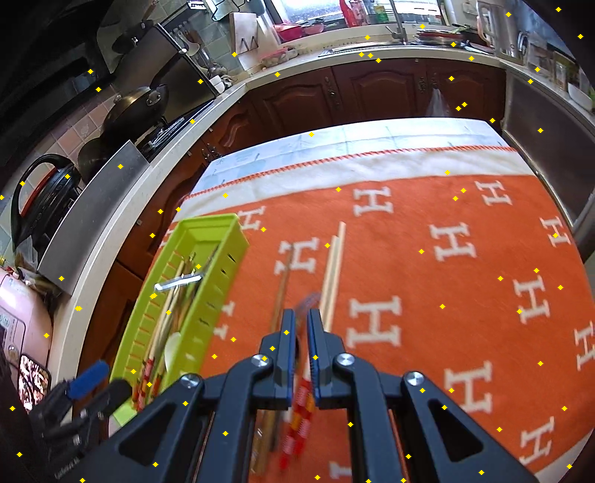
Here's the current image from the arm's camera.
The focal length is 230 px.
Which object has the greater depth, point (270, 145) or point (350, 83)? point (350, 83)
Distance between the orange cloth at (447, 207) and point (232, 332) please 282 mm
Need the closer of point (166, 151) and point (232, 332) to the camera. point (232, 332)
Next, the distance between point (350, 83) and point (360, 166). 644 mm
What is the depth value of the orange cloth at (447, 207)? 222 mm
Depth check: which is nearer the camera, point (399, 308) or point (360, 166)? point (399, 308)
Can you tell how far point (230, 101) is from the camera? 632 mm
